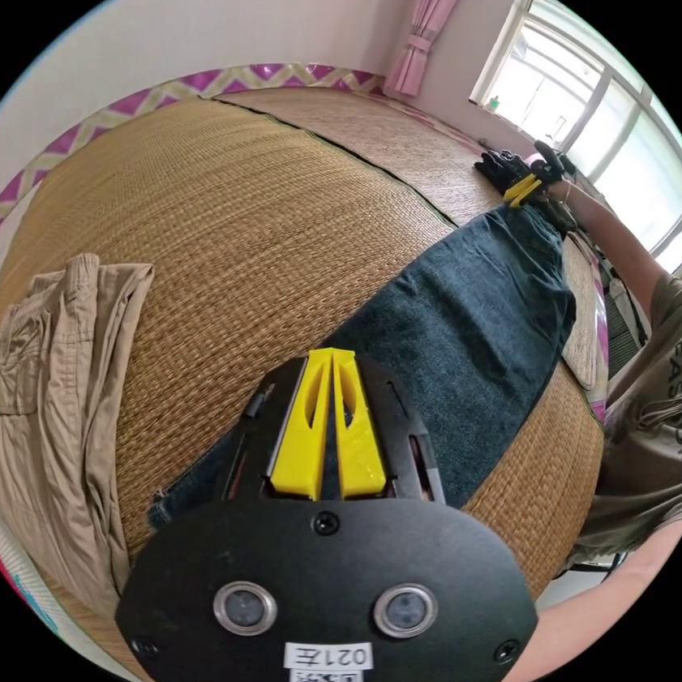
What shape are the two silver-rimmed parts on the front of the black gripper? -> Round, like small discs
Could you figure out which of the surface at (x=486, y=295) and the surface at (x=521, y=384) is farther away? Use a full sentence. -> When the surface at (x=486, y=295) and the surface at (x=521, y=384) are compared by camera distance, the farther is the surface at (x=486, y=295).
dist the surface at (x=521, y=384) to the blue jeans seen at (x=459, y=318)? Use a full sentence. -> From the surface at (x=521, y=384) to the blue jeans seen at (x=459, y=318) it is 19.3 cm.
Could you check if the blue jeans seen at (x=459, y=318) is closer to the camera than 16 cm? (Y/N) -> N
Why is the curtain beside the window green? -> The curtain beside the window is actually pink, not green.
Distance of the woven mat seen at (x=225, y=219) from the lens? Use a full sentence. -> The distance from the camera to the woven mat seen at (x=225, y=219) is 39.3 cm.
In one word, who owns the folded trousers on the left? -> Unknown
